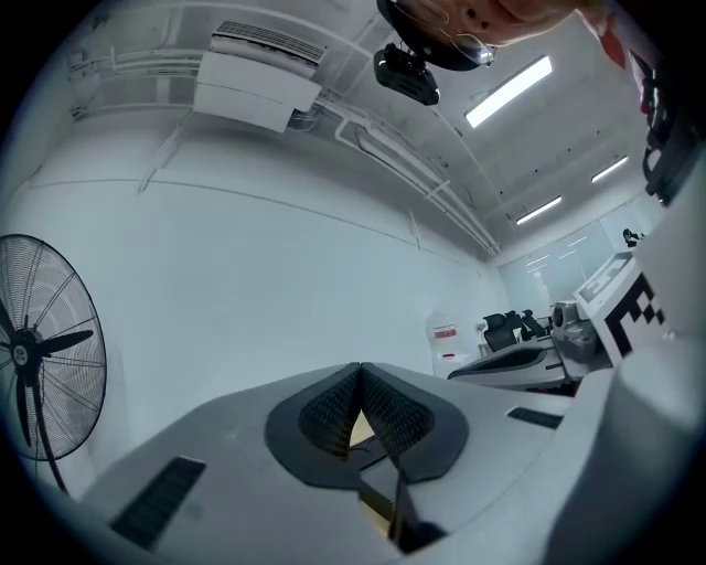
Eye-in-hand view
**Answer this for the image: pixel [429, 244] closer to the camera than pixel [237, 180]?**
no

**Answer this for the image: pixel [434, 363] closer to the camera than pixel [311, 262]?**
no

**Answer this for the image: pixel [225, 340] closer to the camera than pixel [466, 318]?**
yes

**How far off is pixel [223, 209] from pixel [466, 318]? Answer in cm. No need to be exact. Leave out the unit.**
282

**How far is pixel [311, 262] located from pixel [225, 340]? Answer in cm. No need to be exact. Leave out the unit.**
64

